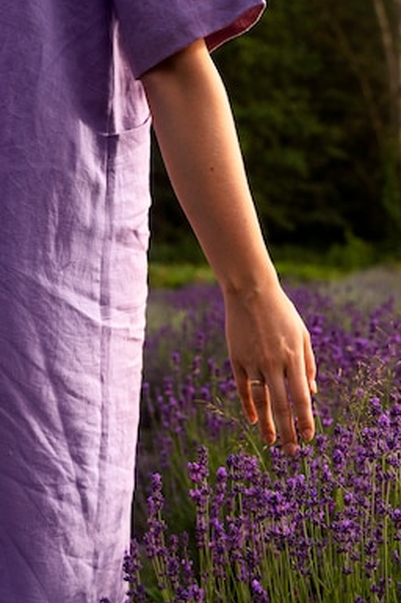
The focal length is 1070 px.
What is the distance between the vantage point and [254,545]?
7.18ft

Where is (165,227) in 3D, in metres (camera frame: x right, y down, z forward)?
(-0.75, -1.57, 22.80)

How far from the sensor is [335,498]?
229 centimetres

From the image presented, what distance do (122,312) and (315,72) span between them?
24726 millimetres

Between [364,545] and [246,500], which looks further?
[246,500]

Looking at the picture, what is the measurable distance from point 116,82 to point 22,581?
2.54ft

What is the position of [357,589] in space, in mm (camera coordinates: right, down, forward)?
(289, 528, 1955)

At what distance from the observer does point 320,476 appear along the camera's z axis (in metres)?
2.45

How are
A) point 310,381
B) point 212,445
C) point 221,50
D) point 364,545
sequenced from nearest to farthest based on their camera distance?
point 310,381 → point 364,545 → point 212,445 → point 221,50

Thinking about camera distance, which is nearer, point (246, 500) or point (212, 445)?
point (246, 500)

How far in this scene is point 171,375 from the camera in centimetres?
500

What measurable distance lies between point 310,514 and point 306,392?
0.61m

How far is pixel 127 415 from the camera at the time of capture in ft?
5.76

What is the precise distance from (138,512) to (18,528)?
2.36 meters

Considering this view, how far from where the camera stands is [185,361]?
5372mm

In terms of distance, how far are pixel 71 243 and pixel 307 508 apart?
0.81m

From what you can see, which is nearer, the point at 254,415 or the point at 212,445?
the point at 254,415

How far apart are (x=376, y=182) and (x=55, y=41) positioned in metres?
24.8

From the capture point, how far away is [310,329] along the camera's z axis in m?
3.97

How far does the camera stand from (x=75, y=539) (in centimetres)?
168

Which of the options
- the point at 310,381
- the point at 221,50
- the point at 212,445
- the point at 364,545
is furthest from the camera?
the point at 221,50

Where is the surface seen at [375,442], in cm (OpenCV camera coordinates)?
(34, 27, 206)

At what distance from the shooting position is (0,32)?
158cm
